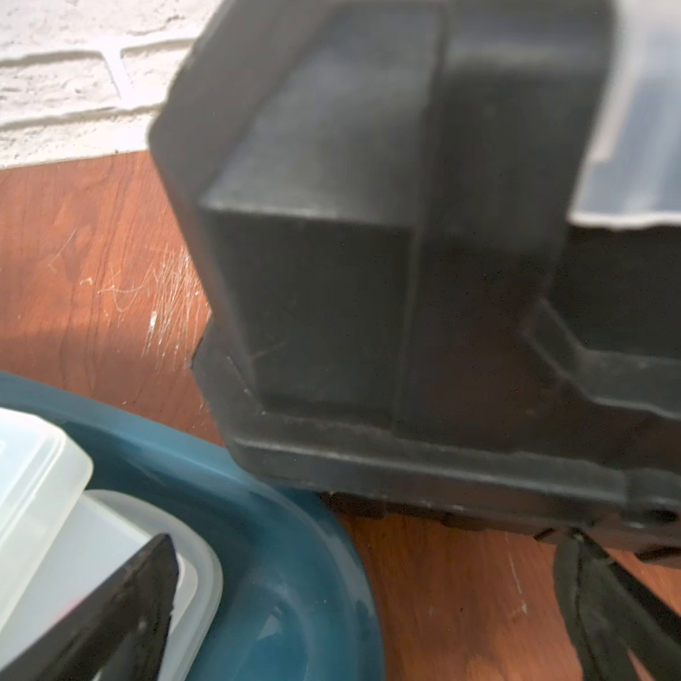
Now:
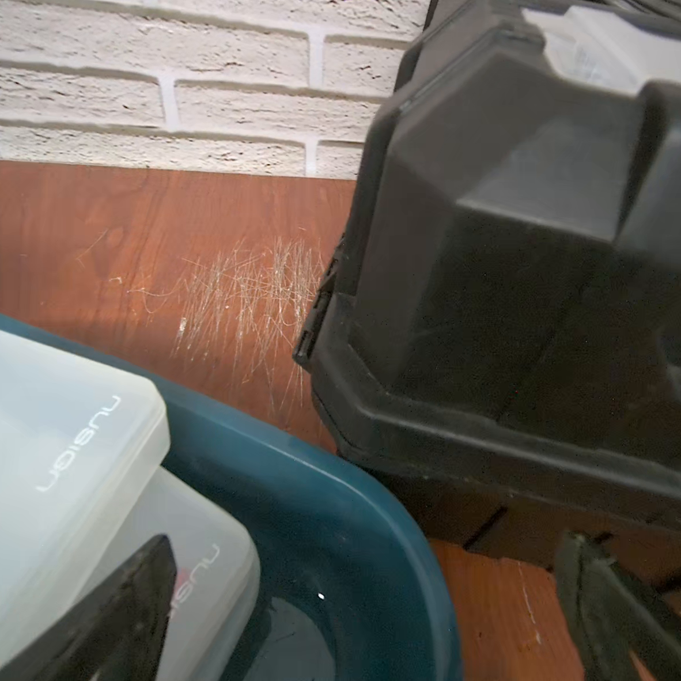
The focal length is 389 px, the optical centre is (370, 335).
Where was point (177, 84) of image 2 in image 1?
[122, 54]
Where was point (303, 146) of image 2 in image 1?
hidden
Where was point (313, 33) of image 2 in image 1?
out of view
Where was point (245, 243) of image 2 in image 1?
hidden
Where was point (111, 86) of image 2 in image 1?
[57, 71]
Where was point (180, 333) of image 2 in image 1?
[151, 328]
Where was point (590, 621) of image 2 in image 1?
on the gripper
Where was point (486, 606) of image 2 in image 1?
[464, 580]
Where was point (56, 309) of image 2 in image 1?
[32, 322]
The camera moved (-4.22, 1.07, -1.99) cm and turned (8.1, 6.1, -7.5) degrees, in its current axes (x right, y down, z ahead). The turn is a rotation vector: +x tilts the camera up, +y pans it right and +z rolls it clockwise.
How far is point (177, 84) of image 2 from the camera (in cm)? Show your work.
In image 1: (122, 54)
Lens distortion: small, but non-square pixels can throw off triangulation
Estimated depth ≈ 36.1 cm
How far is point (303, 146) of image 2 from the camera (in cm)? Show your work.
In image 1: hidden, so can't triangulate
Estimated depth ≈ 41.0 cm
